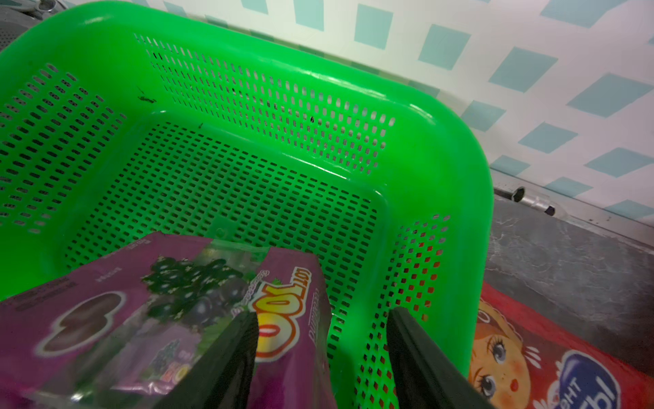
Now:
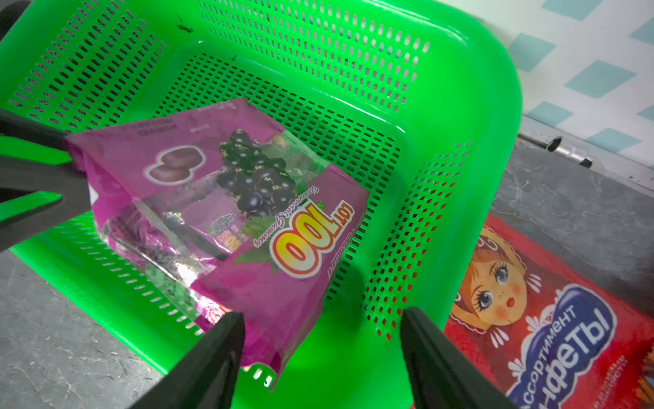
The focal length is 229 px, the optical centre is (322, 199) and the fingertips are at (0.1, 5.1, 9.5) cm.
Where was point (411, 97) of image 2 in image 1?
[382, 163]
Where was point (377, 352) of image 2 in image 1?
out of view
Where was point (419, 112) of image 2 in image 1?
[392, 177]
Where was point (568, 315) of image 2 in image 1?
[573, 389]
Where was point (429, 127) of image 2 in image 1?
[403, 191]
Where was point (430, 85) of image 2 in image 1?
[400, 154]
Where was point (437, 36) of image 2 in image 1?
[402, 113]
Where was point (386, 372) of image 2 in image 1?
out of view
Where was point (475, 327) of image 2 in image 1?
out of view
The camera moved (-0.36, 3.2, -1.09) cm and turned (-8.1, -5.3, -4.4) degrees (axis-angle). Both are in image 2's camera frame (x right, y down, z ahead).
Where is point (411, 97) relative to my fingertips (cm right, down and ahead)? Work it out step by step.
Match in image 1: (382, 163)
Lens distortion: small, but non-square pixels can throw off triangulation
Depth by eye ≈ 21.1 cm
Right of the camera ≈ 8.2 cm
Down from the camera ≈ -8.7 cm
From the fingertips = (right, down, depth) - fingertips = (8.2, -8.7, 21.1) - (0.1, 5.1, 9.5) = (8.1, -13.8, 11.6) cm
Between the fingers? no
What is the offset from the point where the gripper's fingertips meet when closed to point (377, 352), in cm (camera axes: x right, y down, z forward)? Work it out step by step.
Match in image 1: out of view, so can't triangulate
Depth by eye ≈ 14.0 cm
Right of the camera ≈ 3.4 cm
Down from the camera ≈ 8.8 cm
From the fingertips = (right, down, depth) - fingertips = (3.4, 8.8, 14.0) - (0.1, 5.1, 9.5) = (3.3, 3.7, 4.5) cm
Between the fingers? no
